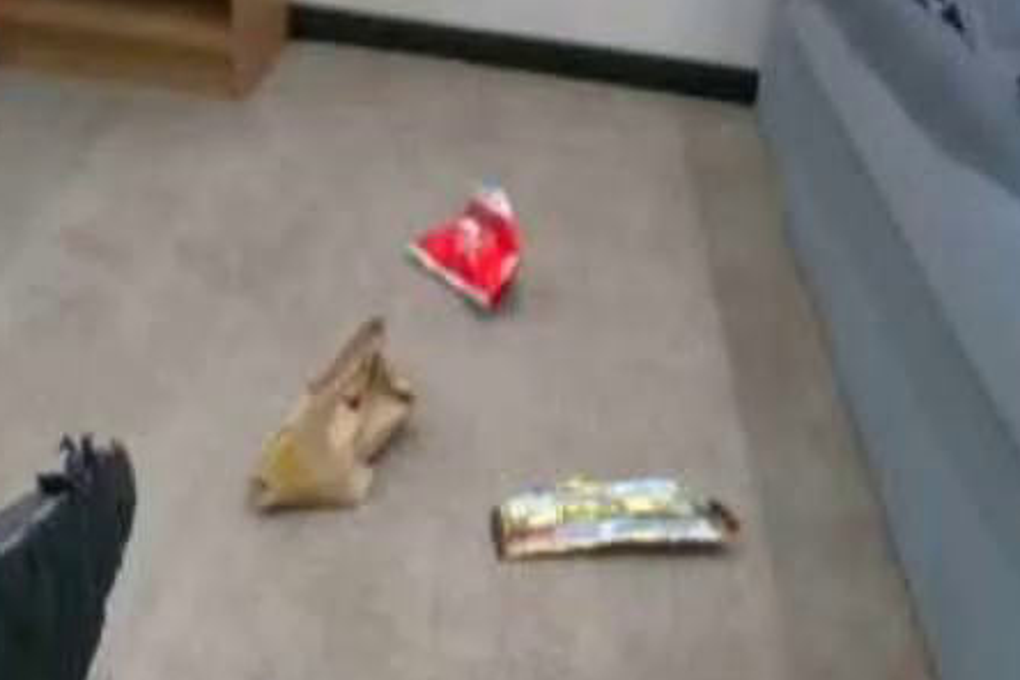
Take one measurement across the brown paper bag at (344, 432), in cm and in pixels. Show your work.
True span ~ 7.8 cm
Edges: (300, 400), (378, 456)
Span in the image = sqrt((378 - 300)**2 + (456 - 400)**2) = 96 px
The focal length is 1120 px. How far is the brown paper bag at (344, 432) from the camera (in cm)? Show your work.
Distance from the camera = focal length * true span / span in the image = 1120 * 7.8 / 96 = 91.0 cm
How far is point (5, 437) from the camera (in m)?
0.959
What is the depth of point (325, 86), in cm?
177.6
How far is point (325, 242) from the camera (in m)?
1.338
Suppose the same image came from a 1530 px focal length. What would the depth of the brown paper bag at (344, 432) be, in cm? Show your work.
Distance from the camera = focal length * true span / span in the image = 1530 * 7.8 / 96 = 124.3 cm
